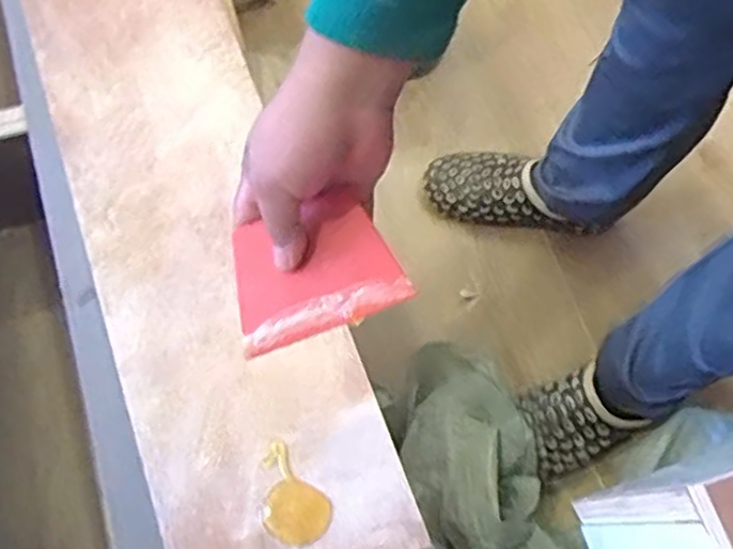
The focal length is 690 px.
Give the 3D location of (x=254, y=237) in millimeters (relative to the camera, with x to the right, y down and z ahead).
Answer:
(-73, -24, 453)

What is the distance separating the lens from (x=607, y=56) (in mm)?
729

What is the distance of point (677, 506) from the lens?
0.408 meters

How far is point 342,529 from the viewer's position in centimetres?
56.2

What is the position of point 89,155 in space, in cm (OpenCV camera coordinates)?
(-27.4, -11.8, 68.1)

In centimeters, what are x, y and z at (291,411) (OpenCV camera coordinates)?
(-6.5, 11.9, 59.8)

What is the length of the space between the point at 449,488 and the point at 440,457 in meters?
0.037

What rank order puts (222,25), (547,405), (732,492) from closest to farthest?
(732,492), (222,25), (547,405)

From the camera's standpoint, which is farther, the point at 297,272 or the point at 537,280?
the point at 537,280

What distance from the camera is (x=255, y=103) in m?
0.708

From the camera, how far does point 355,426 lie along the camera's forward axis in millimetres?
593

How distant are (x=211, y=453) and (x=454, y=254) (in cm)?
52.0

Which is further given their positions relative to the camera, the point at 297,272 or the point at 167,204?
the point at 167,204

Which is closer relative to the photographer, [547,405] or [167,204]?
[167,204]

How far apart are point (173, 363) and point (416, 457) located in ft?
0.987

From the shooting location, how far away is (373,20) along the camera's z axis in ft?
1.201

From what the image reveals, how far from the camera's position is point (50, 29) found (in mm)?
734

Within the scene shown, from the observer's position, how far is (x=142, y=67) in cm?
71.3

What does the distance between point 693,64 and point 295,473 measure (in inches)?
20.90

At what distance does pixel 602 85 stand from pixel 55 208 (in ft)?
1.924

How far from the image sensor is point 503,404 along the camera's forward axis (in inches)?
34.00

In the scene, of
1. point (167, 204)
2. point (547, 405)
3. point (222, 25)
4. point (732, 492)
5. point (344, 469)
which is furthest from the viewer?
point (547, 405)

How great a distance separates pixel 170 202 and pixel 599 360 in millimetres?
544
